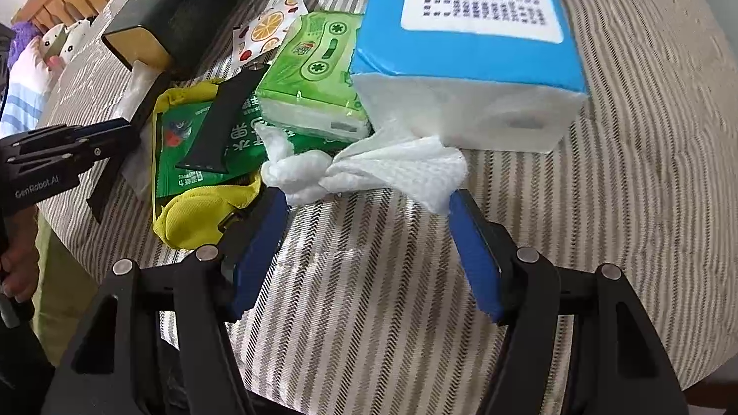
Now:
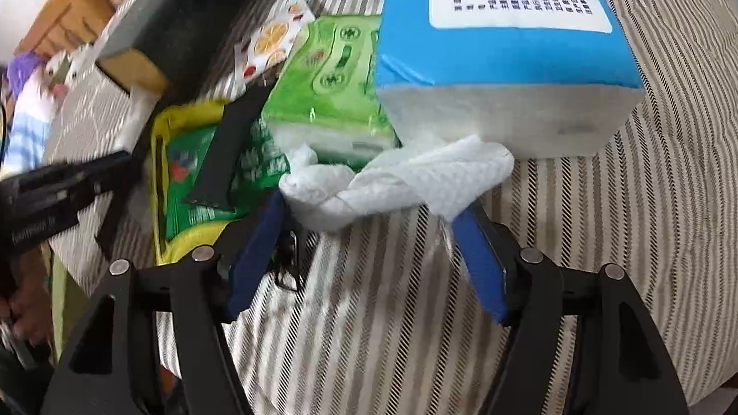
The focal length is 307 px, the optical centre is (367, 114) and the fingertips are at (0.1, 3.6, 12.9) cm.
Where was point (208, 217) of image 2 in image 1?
[197, 179]
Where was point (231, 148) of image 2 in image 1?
[224, 122]
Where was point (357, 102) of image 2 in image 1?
[337, 88]
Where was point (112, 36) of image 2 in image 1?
[119, 12]
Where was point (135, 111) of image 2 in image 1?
[135, 84]
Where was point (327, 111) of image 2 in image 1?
[312, 94]
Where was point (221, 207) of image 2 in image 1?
[210, 170]
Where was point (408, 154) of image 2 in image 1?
[378, 141]
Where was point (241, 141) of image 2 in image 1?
[233, 116]
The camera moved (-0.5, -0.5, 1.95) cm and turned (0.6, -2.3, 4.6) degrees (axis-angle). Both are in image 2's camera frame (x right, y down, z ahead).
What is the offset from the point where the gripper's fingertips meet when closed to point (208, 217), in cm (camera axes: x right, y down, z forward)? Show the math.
In image 1: (197, 179)
Lens distortion: too large to triangulate
Depth by eye ≈ 11.8 cm
Right of the camera ≈ -7.1 cm
Down from the camera ≈ 4.6 cm
Offset = (right, down, depth) - fingertips = (-7.1, 4.6, 11.8) - (0.1, 3.6, 12.9) = (-7.2, 1.0, -1.1) cm
Is that point where the fingertips would close? no
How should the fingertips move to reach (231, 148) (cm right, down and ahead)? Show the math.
In image 1: (224, 122)
Lens distortion: too large to triangulate
Depth by eye ≈ 12.7 cm
Right of the camera ≈ -6.1 cm
Down from the camera ≈ 1.5 cm
Offset = (right, down, depth) - fingertips = (-6.1, 1.5, 12.7) - (0.1, 3.6, 12.9) = (-6.2, -2.1, -0.2) cm
Is that point where the fingertips would close? no
